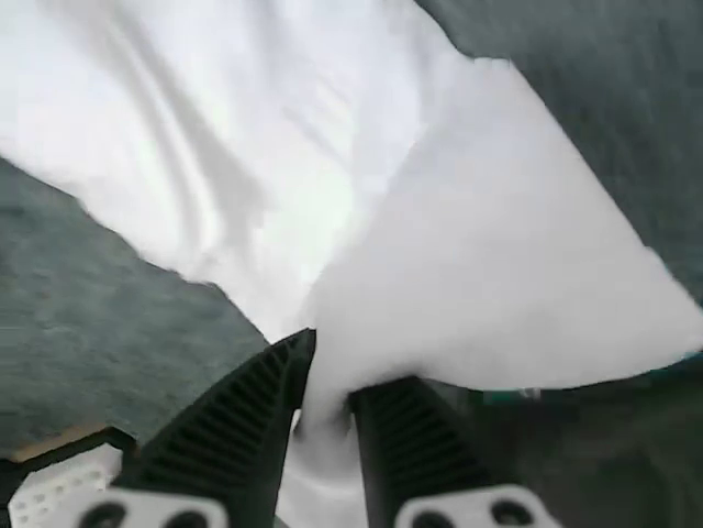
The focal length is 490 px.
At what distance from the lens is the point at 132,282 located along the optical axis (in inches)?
8.96

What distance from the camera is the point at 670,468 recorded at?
0.240m

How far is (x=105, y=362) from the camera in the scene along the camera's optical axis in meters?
0.241

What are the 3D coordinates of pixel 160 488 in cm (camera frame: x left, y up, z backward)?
(3.1, -3.5, -7.7)

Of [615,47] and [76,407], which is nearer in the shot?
[615,47]

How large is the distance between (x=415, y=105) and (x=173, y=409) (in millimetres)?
188

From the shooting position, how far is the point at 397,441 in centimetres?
9.3

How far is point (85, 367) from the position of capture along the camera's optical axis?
0.242m

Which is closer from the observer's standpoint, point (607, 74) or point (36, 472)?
point (607, 74)

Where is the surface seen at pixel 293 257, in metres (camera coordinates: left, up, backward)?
(0.031, 0.003, -0.225)

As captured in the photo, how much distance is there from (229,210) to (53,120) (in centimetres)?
7.7

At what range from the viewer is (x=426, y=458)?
0.289 ft

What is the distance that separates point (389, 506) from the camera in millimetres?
79

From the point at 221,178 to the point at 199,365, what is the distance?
94 millimetres

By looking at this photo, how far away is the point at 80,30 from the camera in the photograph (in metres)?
0.190

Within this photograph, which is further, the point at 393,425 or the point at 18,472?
the point at 18,472

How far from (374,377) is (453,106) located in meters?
0.126

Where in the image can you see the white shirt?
[472,264]
